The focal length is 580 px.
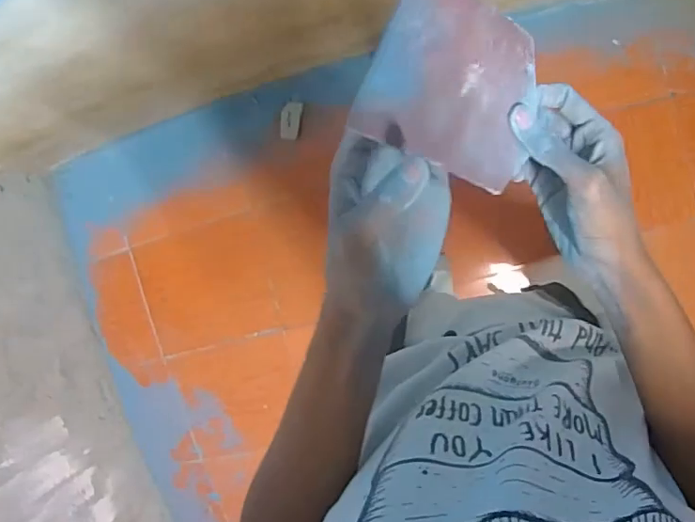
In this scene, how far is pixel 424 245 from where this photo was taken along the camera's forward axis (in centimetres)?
35.6

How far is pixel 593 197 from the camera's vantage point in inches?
12.98

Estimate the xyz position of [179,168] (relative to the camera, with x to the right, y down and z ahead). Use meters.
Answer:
(-0.476, -0.258, 1.573)

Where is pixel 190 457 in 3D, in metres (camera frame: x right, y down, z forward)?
(-0.502, 0.616, 1.708)

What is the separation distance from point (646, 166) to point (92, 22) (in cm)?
139.3

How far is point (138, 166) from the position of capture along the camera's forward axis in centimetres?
158.4

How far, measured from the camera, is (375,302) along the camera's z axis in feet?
1.154

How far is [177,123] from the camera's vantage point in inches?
60.58

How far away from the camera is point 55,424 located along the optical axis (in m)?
1.374

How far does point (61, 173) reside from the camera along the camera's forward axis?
5.177 feet

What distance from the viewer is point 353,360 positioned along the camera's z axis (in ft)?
1.215

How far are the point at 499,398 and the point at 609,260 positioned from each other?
13.0 centimetres

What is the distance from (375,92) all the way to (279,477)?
10.83 inches

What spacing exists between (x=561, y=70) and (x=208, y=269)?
1.138 meters

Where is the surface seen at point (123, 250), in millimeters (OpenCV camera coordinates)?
(-664, -30, 1628)

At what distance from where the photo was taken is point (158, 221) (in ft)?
5.279
